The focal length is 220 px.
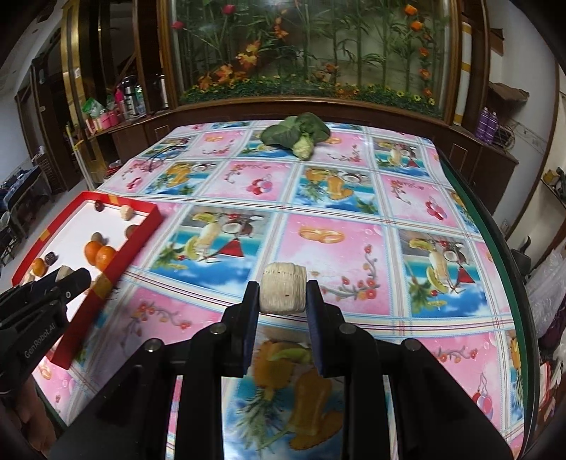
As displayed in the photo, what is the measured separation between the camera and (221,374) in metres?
0.060

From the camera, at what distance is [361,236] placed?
25.1cm

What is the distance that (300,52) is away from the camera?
36.42 inches

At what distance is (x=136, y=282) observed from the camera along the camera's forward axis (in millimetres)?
210

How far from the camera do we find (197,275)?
8.60 inches

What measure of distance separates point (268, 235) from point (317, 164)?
0.679 ft

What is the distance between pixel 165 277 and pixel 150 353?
0.182 meters

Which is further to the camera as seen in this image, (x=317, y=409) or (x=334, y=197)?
(x=334, y=197)

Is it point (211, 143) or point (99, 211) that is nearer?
point (99, 211)

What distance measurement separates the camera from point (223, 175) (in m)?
0.372

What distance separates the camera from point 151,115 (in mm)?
1199

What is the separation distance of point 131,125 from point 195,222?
1475 millimetres

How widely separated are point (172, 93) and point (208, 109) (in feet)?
1.097

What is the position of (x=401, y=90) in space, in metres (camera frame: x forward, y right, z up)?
(0.938, 0.722, 0.852)

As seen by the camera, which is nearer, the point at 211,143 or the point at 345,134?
the point at 345,134

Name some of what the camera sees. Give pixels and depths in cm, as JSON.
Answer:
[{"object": "tray", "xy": [143, 231], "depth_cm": 24.8}, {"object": "fruit-print tablecloth", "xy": [335, 244], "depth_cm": 24.3}]

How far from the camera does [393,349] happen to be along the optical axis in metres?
0.063

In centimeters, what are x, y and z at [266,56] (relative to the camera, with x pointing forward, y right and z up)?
(95.0, -7.8, 101.7)
